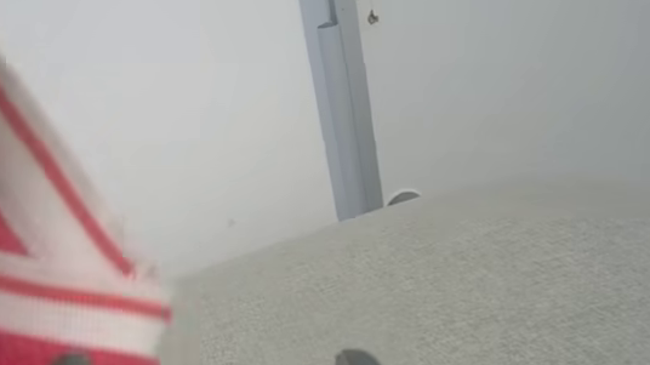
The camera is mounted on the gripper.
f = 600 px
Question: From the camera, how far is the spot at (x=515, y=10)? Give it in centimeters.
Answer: 68.3 centimeters

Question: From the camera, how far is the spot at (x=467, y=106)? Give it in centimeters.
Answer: 69.8 centimeters

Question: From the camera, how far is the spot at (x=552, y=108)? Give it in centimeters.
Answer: 74.0 centimeters

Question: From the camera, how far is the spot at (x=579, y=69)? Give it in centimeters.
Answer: 73.5 centimeters

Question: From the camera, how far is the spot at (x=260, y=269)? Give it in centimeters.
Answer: 36.5 centimeters

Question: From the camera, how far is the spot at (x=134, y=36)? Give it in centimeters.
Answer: 48.6 centimeters

